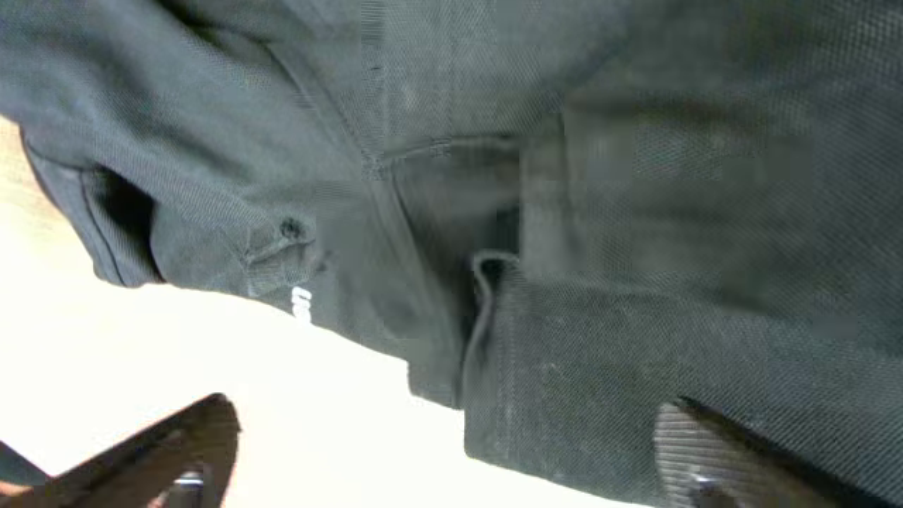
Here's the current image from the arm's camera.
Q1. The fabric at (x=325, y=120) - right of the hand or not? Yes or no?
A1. No

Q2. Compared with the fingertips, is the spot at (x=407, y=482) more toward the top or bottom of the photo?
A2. Bottom

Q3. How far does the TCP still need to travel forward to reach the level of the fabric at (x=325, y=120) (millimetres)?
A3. 76

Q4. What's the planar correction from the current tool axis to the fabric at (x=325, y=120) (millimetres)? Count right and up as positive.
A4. -39, 49

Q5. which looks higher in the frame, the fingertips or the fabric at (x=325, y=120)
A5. The fabric at (x=325, y=120)

